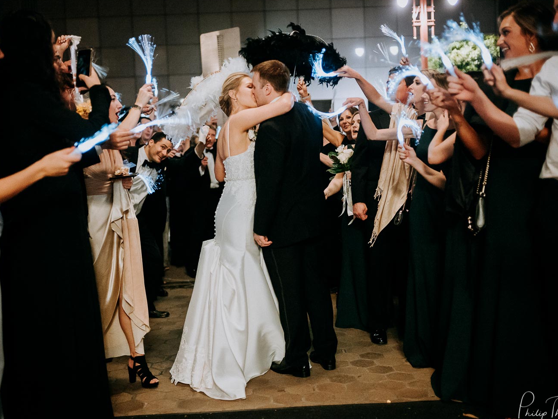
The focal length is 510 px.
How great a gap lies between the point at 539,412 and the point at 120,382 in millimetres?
2674

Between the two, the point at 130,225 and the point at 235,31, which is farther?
the point at 235,31

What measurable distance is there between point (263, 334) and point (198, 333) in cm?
45

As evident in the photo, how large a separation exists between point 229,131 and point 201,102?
704 mm

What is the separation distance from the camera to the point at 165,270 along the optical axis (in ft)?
25.8

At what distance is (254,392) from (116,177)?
5.57ft

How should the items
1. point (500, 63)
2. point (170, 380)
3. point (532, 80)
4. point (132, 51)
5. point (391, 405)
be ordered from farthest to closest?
1. point (132, 51)
2. point (170, 380)
3. point (391, 405)
4. point (532, 80)
5. point (500, 63)

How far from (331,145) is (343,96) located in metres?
9.10

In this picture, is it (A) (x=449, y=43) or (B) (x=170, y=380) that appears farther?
(B) (x=170, y=380)

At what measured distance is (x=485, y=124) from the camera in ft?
8.89

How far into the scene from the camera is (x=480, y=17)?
14299 millimetres

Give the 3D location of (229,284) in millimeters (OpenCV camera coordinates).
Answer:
(-344, 516, 3530)

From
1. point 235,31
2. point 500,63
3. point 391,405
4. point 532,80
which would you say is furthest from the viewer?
point 235,31

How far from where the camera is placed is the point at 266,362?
3606 mm

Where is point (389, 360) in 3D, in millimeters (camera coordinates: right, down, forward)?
(831, 1137, 3848)

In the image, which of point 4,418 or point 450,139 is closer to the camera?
point 4,418

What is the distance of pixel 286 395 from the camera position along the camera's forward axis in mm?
3297

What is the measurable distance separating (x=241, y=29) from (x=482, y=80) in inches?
487

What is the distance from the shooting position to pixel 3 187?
77.0 inches

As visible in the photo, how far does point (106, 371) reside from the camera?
2.50 metres

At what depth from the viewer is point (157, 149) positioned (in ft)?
17.2

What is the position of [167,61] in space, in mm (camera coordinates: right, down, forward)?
(-3163, -4214, 14472)

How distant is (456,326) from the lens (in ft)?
10.0
